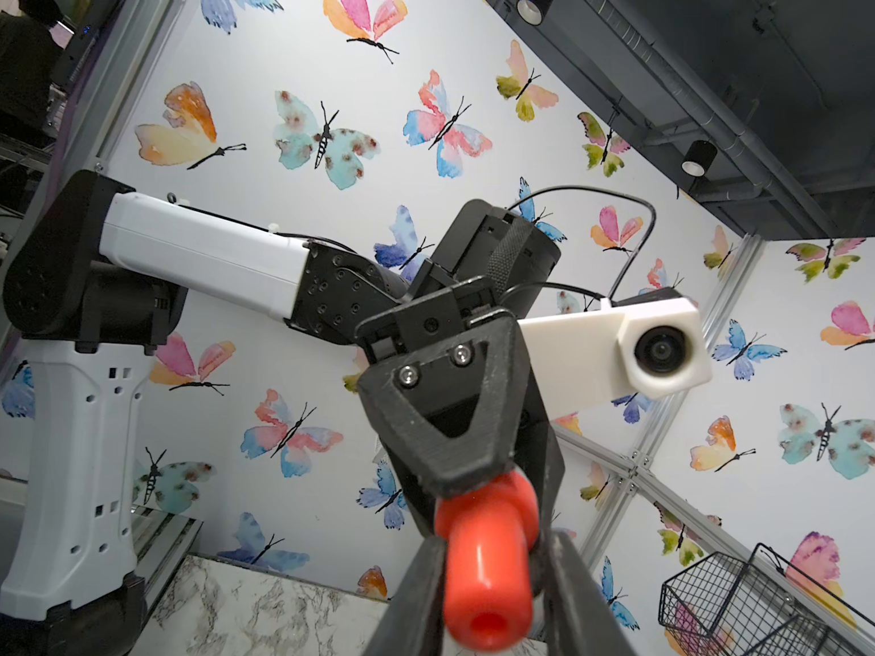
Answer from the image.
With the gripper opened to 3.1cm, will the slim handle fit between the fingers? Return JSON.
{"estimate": true}
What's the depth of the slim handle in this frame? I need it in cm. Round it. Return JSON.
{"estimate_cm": 7}
